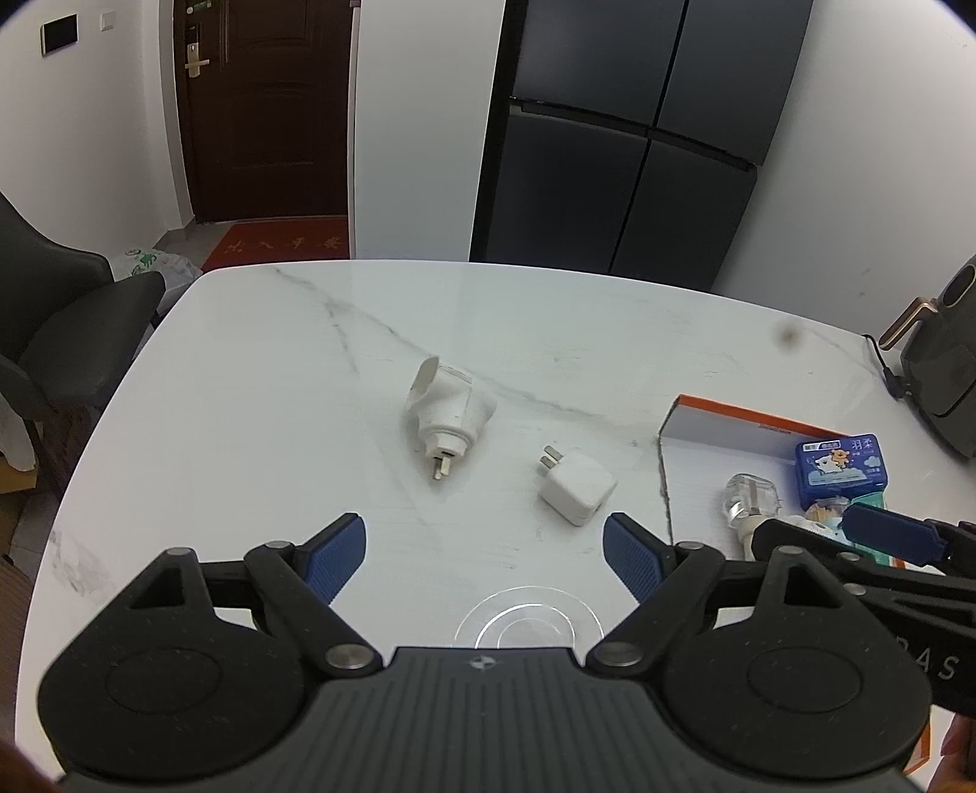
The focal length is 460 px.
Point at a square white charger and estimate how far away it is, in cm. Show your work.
Position in the image: (577, 485)
Edges: (550, 504), (589, 457)
Apparent span = sqrt((589 - 550)^2 + (504 - 457)^2) = 61 px
Real span ≈ 4.3 cm
Distance = focal length * real span / apparent span = 460 * 4.3 / 61 = 32.4 cm
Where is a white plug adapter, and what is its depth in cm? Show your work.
Position in the image: (449, 414)
Edges: (407, 400), (476, 442)
Apparent span = sqrt((476 - 407)^2 + (442 - 400)^2) = 81 px
Real span ≈ 5.6 cm
Distance = focal length * real span / apparent span = 460 * 5.6 / 81 = 31.8 cm
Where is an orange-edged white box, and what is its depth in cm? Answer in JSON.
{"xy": [732, 427], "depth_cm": 35.3}
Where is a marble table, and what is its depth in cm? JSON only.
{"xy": [275, 397], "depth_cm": 34.7}
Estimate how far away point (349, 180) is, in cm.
108.1
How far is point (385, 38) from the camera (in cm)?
78.0
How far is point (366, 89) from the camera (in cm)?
87.9
